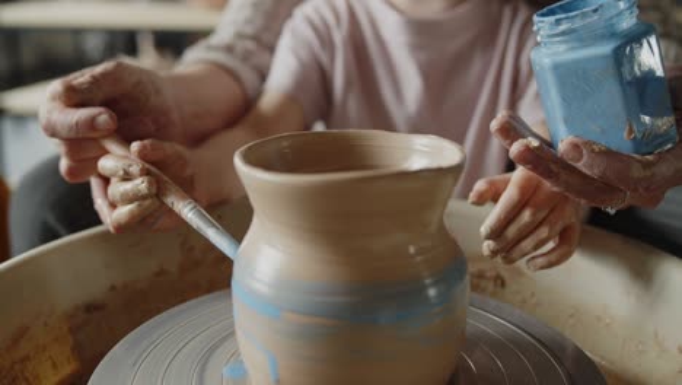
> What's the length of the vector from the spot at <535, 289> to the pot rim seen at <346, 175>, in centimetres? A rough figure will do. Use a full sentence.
The spot at <535, 289> and the pot rim seen at <346, 175> are 34cm apart.
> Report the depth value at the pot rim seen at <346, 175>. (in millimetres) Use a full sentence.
The depth of the pot rim seen at <346, 175> is 654mm.
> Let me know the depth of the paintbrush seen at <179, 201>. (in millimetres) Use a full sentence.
The range from the camera to the paintbrush seen at <179, 201> is 808mm.
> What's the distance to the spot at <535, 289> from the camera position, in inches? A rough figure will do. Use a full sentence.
From the lens, the spot at <535, 289> is about 37in away.
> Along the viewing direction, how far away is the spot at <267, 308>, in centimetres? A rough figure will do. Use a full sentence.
The camera sees the spot at <267, 308> at a depth of 69cm.
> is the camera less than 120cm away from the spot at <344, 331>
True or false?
True.
